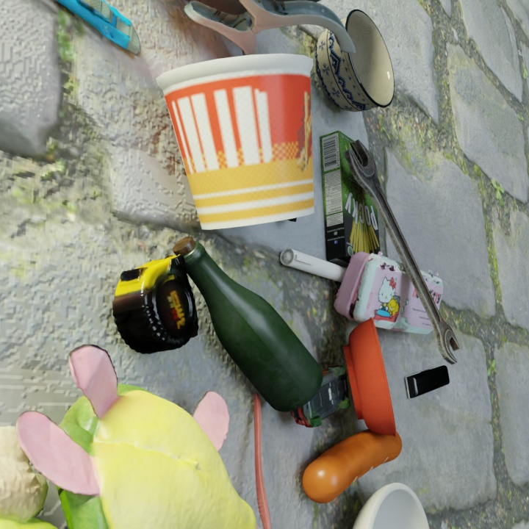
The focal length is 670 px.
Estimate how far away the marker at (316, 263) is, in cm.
70.4
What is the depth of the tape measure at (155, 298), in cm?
48.1
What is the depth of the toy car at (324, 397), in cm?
63.5
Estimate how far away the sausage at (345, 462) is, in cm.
67.1
